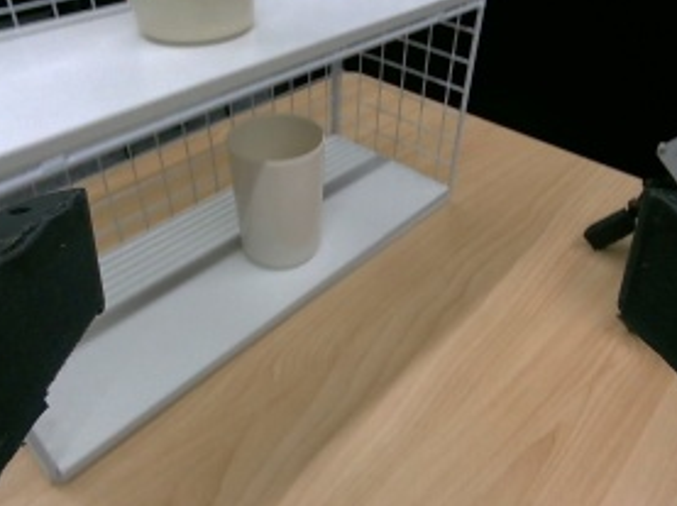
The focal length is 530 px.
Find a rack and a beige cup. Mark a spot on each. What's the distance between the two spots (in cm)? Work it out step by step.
Rack: pixel (172, 169), depth ≈ 56.1 cm
Beige cup: pixel (277, 189), depth ≈ 36.8 cm
Difference in the image plane ≈ 13.1 cm
Depth difference = 56.1 - 36.8 = 19.3 cm
Distance = √(difference in the image plane² + depth difference²) = √(13.1² + 19.3²) = 23.3 cm
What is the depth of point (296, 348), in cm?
38.2
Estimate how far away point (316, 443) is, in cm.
32.4
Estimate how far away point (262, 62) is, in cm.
28.0
